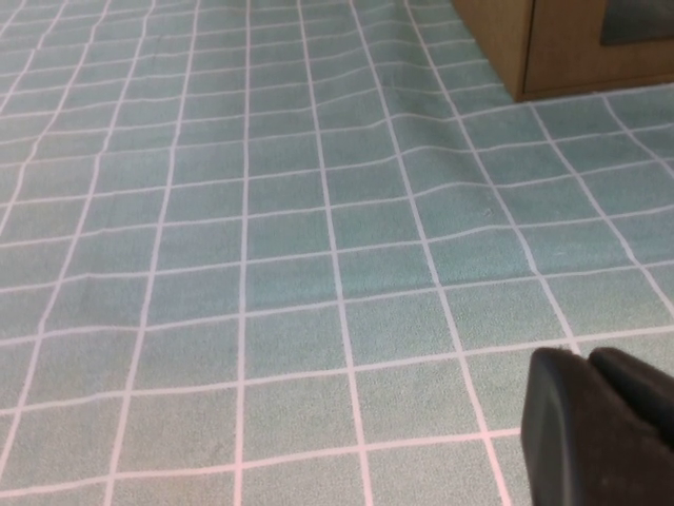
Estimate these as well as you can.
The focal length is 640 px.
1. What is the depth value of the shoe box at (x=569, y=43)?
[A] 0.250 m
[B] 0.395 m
[B]
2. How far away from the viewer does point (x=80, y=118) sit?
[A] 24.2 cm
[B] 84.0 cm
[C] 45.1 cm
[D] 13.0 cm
[C]
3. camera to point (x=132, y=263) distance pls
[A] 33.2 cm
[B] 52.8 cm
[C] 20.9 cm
[A]
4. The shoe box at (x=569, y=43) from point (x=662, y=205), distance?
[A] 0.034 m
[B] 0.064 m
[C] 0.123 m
[C]
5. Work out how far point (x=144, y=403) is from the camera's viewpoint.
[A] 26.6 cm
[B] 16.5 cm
[A]
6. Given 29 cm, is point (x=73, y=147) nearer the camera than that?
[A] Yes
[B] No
[B]
